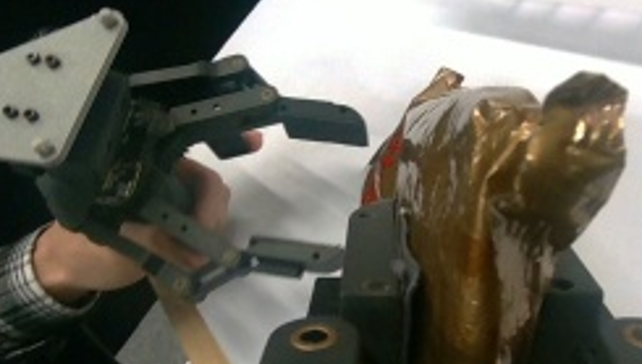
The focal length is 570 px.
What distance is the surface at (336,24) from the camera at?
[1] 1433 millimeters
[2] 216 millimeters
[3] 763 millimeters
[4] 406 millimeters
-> 4
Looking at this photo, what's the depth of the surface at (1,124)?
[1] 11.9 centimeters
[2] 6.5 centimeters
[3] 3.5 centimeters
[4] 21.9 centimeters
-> 4
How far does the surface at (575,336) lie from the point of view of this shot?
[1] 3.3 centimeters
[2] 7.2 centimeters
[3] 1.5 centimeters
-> 2
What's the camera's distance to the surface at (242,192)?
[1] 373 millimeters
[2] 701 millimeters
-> 1
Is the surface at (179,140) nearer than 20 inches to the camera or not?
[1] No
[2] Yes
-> 2
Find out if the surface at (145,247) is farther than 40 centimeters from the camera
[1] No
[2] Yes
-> 1
